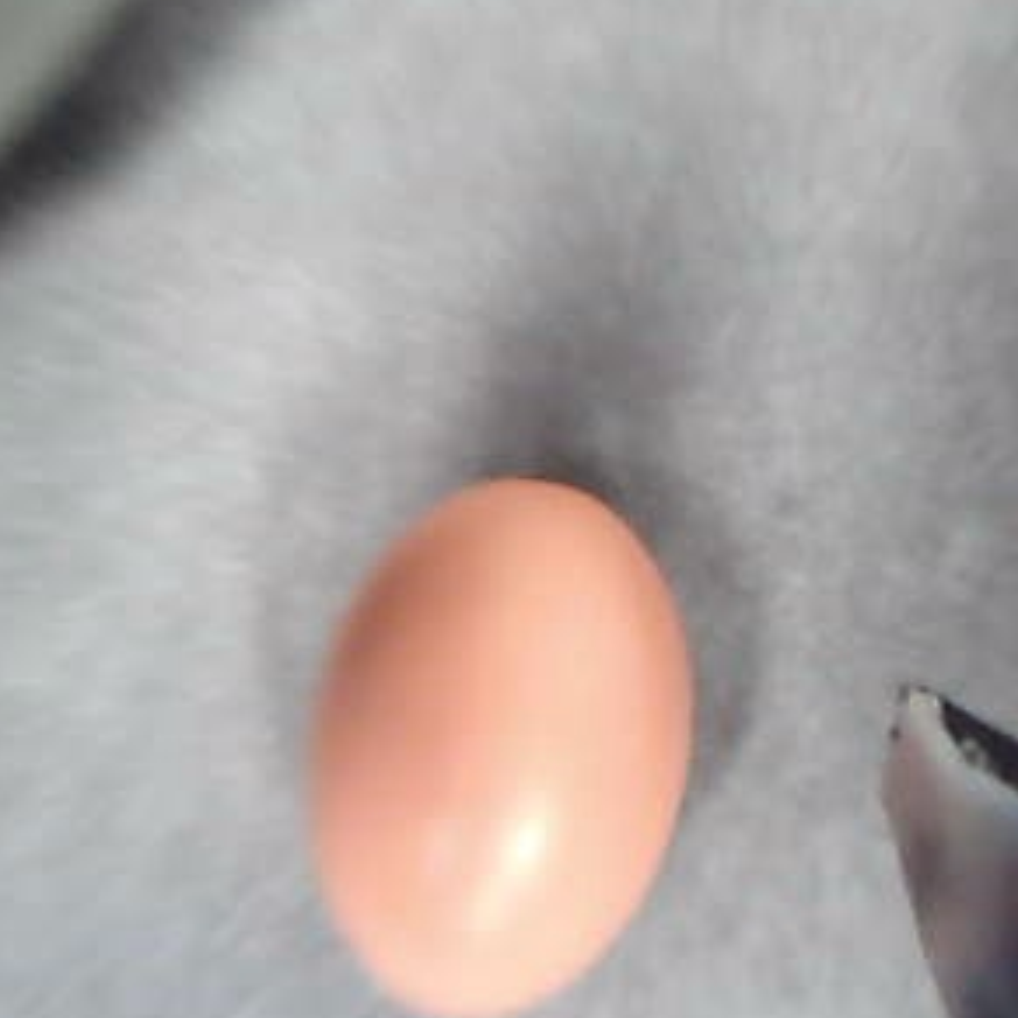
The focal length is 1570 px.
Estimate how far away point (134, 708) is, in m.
0.211
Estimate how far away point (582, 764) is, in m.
0.161
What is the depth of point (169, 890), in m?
0.207
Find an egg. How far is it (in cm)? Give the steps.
Position in the image: (502, 722)
Endpoints: (502, 481), (502, 1016)
Span in the image = 1016 − 481 = 535 px
Physical span ≈ 5.7 cm
Depth = focal length × physical span / span in the image = 1570 × 5.7 / 535 = 16.7 cm
